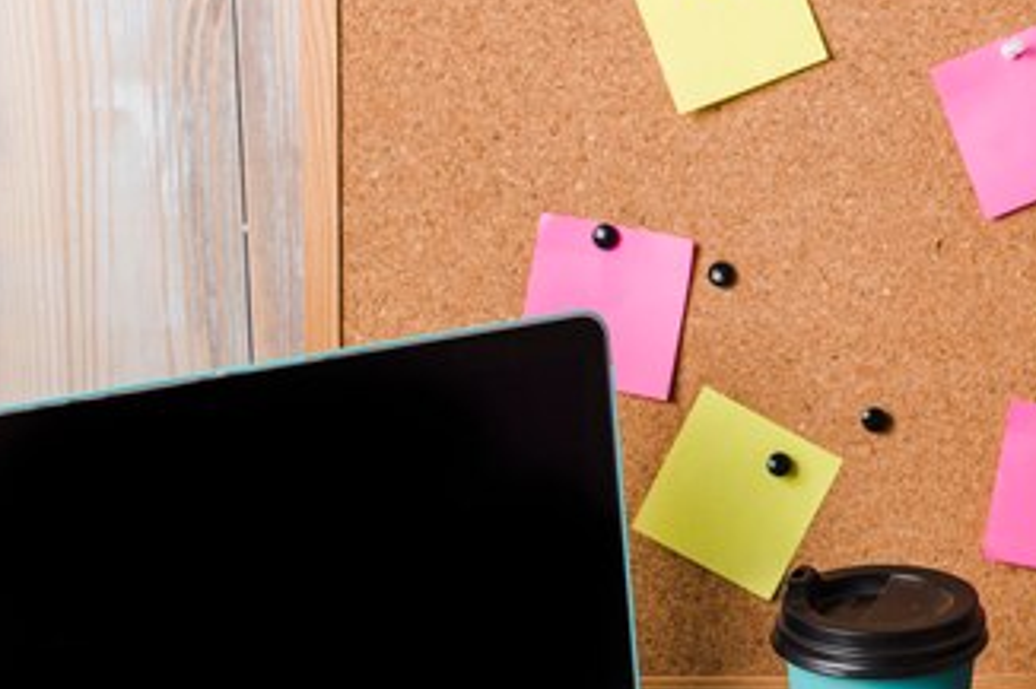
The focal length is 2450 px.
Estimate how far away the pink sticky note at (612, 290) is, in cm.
115.2
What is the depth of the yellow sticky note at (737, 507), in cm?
116.1
